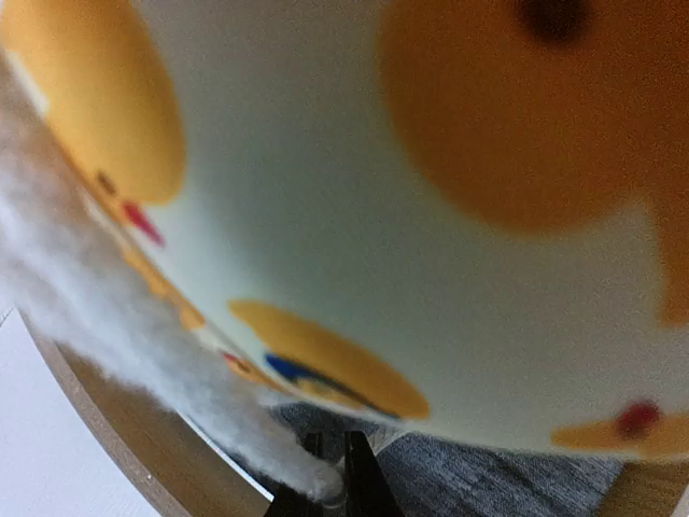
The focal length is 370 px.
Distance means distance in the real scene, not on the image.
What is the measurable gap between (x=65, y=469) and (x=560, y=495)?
29.3 centimetres

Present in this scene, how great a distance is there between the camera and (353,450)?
8.0cm

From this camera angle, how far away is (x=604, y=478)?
0.092m

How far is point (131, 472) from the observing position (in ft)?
0.300

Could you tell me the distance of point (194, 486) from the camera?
0.104 m

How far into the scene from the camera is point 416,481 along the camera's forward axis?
11.0 cm

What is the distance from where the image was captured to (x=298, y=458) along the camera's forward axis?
0.255 feet

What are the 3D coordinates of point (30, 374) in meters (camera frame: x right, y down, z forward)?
(-0.236, 0.088, 0.208)

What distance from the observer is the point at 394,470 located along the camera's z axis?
0.114 meters

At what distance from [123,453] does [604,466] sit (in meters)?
0.164

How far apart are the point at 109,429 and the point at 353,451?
8.1 centimetres

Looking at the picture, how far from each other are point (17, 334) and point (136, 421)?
21.7 centimetres

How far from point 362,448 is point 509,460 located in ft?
0.203

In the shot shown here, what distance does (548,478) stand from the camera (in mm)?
97

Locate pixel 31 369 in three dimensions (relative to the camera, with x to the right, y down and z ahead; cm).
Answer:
(-23.5, 8.5, 20.9)

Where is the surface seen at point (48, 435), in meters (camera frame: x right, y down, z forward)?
(-0.211, 0.129, 0.192)

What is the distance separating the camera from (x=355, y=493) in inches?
2.55

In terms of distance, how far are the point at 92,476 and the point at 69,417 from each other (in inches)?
1.75
